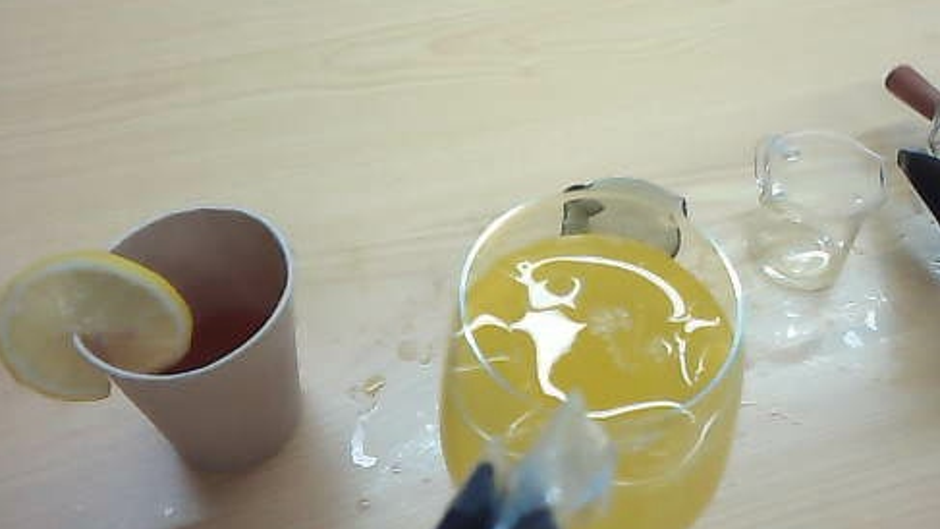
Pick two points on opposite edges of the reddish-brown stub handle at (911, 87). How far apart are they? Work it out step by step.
Real size ≈ 3.6 cm
Edge pixels: (889, 72), (937, 105)
Apparent size = √((937 − 889)² + (105 − 72)²) = 58 px
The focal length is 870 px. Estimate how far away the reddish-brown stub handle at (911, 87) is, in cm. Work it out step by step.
Distance = focal length × real size / apparent size = 870 × 3.6 / 58 = 54.0 cm
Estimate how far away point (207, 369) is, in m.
0.297
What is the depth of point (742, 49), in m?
0.592
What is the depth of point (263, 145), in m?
0.499
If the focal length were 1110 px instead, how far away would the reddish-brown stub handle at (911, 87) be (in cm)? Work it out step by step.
Distance = focal length × real size / apparent size = 1110 × 3.6 / 58 = 68.9 cm
